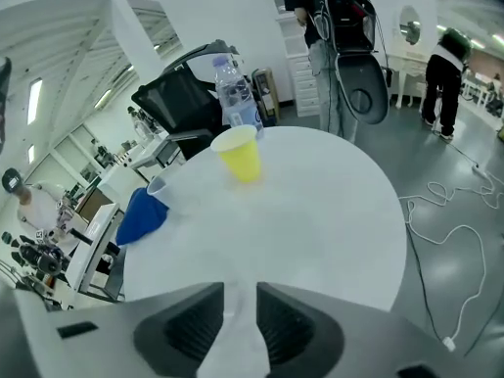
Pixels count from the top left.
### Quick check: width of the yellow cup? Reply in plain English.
The true width of the yellow cup is 5.6 centimeters.

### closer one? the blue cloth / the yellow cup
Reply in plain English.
From the camera's viewpoint, the closer of the blue cloth and the yellow cup is the yellow cup.

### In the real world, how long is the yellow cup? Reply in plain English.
End to end, the yellow cup spans about 8.7 centimeters.

